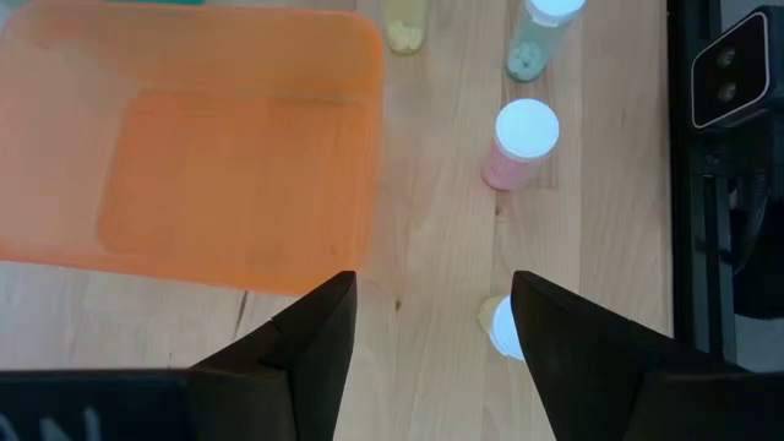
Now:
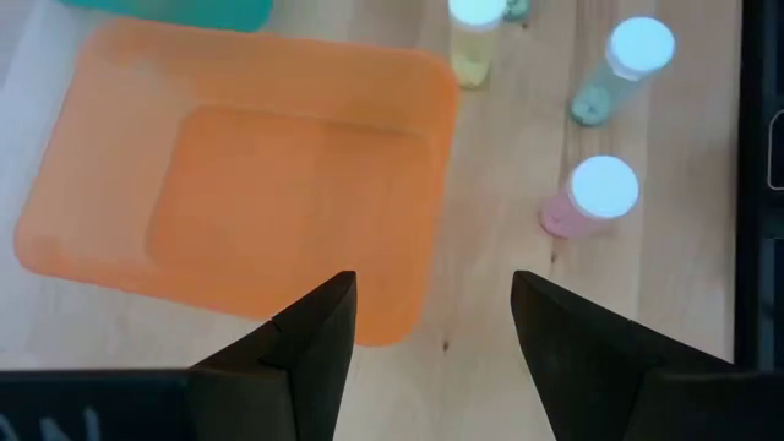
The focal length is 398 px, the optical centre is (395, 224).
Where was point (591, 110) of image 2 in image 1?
[524, 66]
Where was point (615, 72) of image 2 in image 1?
[534, 20]
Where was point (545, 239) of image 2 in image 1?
[489, 194]
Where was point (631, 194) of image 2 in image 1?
[553, 132]
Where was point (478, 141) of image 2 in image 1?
[419, 105]
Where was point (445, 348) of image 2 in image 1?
[397, 307]
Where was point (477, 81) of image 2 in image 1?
[414, 46]
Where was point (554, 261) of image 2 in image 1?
[498, 214]
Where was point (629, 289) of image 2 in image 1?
[571, 235]
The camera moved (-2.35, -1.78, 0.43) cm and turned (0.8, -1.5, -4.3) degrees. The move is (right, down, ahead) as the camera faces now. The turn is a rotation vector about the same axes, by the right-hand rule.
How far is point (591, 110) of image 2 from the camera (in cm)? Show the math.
In image 1: (524, 66)
Lens distortion: small
Without the rotation = (524, 66) rotated by (-0.8, 1.5, 4.3) degrees = (546, 81)
Disparity in x = 546 - 591 = -45 px
Pixels from centre = 546 - 395 = 151 px
Depth = (focal length * move right - pixels from centre * move ahead) / disparity = (398 * (-2.35) - 151 * 0.43) / (-45) = (-935.3 - 64.93) / (-45) = -1000.23 / (-45) = 22.2 cm
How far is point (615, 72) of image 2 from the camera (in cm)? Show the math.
In image 1: (534, 20)
Lens distortion: small
Without the rotation = (534, 20) rotated by (-0.8, 1.5, 4.3) degrees = (560, 36)
Disparity in x = 560 - 615 = -55 px
Pixels from centre = 560 - 395 = 165 px
Depth = (focal length * move right - pixels from centre * move ahead) / disparity = (398 * (-2.35) - 165 * 0.43) / (-55) = (-935.3 - 70.95) / (-55) = -1006.25 / (-55) = 18.3 cm
